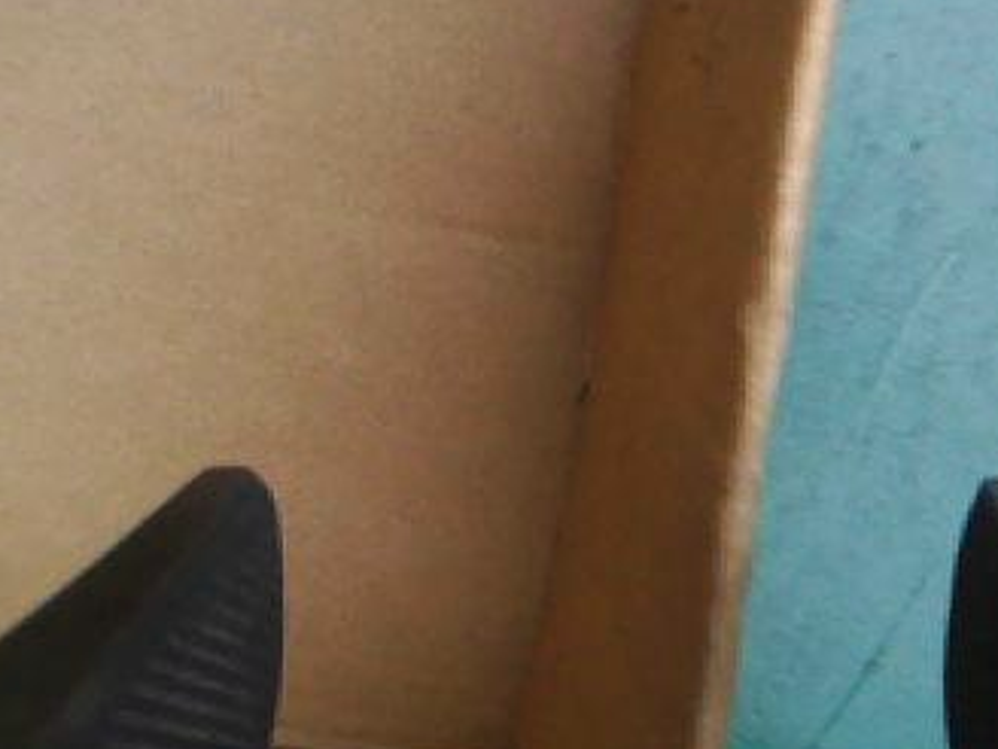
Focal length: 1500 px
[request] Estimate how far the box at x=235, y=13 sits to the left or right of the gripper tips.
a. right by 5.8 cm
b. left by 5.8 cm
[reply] b
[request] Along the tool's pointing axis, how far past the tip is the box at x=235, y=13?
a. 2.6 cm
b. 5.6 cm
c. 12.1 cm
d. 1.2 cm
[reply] c
